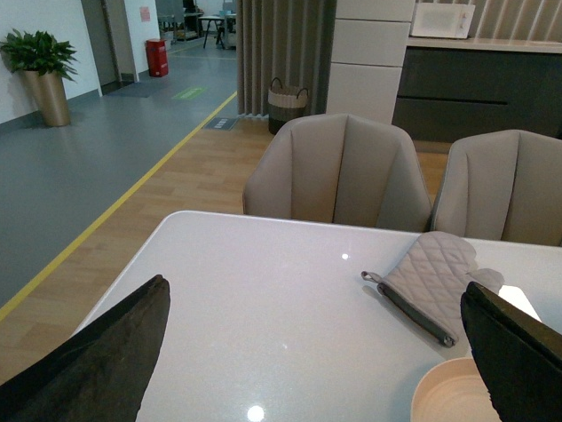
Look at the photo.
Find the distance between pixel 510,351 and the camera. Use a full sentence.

Pixel 510,351 is at a depth of 8.0 cm.

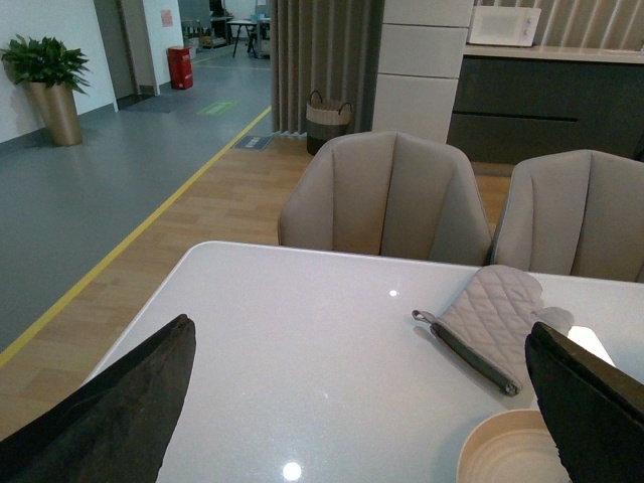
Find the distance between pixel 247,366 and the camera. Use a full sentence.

Pixel 247,366 is at a depth of 53.8 cm.

